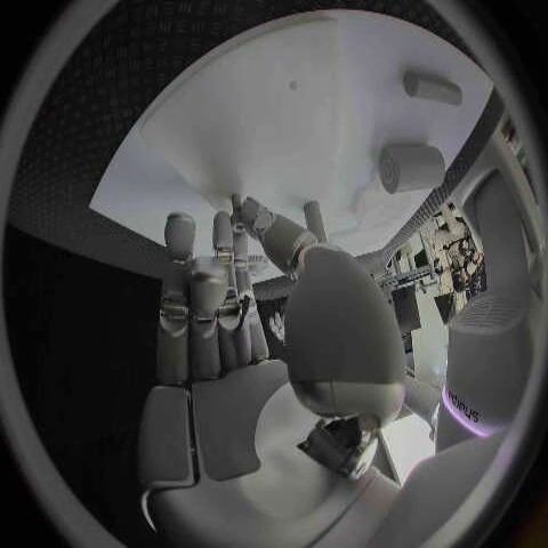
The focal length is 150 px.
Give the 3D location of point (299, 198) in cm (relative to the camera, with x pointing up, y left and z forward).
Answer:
(5.7, -2.8, 13.6)

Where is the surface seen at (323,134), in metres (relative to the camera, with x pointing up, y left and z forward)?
(0.074, -0.035, 0.082)

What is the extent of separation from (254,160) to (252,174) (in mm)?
11

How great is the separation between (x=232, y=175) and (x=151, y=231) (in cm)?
12.5

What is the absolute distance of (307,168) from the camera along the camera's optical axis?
0.106 m

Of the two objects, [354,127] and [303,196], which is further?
[303,196]

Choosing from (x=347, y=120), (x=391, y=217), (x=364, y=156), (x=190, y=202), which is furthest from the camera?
(x=391, y=217)

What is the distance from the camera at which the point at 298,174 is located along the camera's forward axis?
0.363 ft

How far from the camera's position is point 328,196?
149 millimetres

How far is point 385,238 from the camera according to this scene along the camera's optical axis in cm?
27.3

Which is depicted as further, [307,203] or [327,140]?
[307,203]

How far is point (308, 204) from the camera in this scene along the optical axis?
0.456 feet

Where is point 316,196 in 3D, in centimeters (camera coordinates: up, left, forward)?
(5.9, -4.5, 13.7)

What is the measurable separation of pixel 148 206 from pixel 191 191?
0.163 feet

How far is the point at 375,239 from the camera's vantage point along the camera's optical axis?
0.264 metres

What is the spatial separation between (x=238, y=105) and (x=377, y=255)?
483 millimetres

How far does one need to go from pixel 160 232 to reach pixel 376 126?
232 millimetres

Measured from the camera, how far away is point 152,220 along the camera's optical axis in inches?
5.30

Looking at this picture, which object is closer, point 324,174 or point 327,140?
point 327,140

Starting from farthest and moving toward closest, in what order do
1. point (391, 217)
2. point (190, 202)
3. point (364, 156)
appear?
point (391, 217) → point (190, 202) → point (364, 156)

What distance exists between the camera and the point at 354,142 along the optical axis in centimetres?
9.3

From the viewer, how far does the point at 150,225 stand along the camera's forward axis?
140 mm

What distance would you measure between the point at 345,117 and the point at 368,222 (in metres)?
0.154
